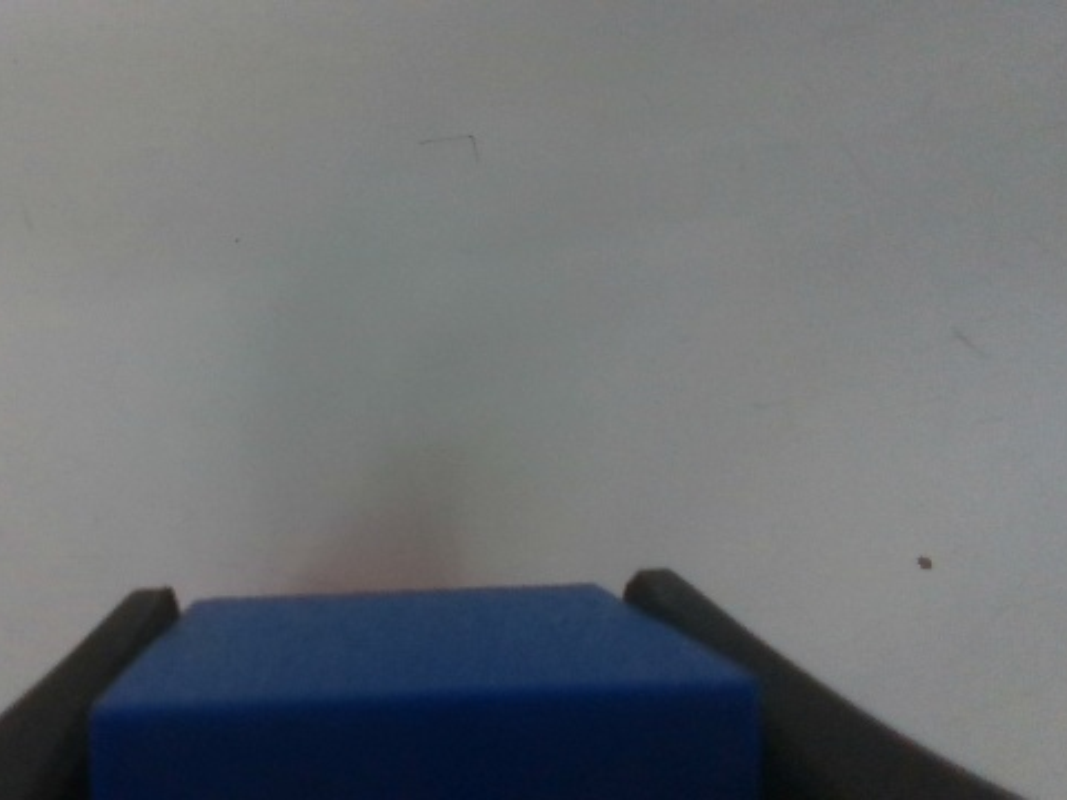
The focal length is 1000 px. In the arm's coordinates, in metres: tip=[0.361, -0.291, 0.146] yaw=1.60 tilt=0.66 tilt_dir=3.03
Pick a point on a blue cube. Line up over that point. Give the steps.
Blue cube: pixel (425, 690)
Going straight down, the gripper lands at: (422, 646)
Gap right in the image ≈ -0.003 m
Gap up in the image ≈ -0.004 m
Image right, in the arm's axes = (cos(yaw), sin(yaw)) = (cos(1.60), sin(1.60)) = (-0.029, 1.000)
Image up, in the arm's axes = (-sin(yaw), cos(yaw)) = (-1.000, -0.029)
Move = gap right * image right + gap up * image up = -0.003 * (-0.029, 1.000) + (-0.004) * (-1.000, -0.029) = (0.004, -0.003) m
New position = tip + move = (0.361, -0.291) + (0.004, -0.003) = (0.365, -0.294) m
Length of the move = sqrt(0.004^2 + (-0.003)^2) = 0.005 m
Lined up already (within 0.02 m)? 0.005 < 0.02, so yes
